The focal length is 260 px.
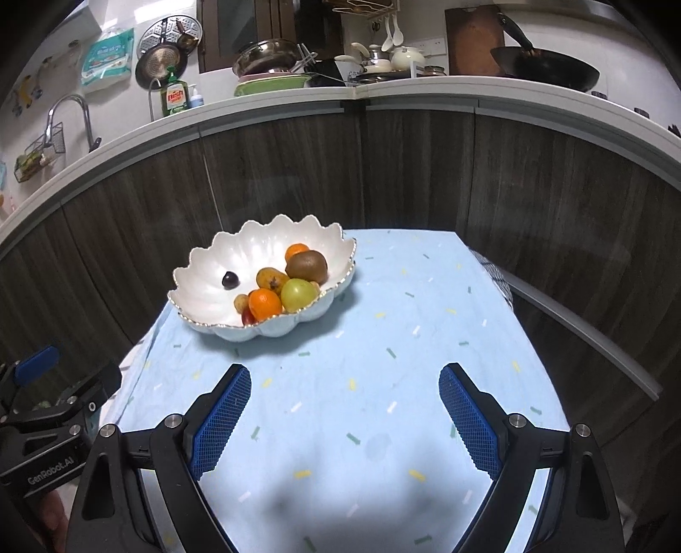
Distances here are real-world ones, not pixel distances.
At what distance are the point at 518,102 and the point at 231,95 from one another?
104.6 cm

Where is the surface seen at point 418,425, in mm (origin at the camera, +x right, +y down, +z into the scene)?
(70, 125, 220)

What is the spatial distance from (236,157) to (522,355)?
68.1cm

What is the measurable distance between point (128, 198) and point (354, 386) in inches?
24.37

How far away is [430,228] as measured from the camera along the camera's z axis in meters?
0.62

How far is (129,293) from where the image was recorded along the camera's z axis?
1.713 feet

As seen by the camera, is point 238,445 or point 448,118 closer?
point 238,445

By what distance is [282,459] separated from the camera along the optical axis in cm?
20.2

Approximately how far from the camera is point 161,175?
0.45m

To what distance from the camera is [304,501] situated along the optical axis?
16.8 cm

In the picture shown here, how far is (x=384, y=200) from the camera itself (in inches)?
28.36

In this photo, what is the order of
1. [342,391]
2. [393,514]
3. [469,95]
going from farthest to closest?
[469,95], [342,391], [393,514]

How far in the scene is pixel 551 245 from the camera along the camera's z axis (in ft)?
1.18

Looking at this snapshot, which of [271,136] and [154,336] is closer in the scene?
[154,336]

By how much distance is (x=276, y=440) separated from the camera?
0.717ft

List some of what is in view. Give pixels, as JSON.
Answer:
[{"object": "green dish soap bottle", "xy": [173, 96]}]

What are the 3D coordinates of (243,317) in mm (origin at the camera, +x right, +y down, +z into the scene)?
(-135, 32, 334)

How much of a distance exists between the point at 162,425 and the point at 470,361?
11.48 inches
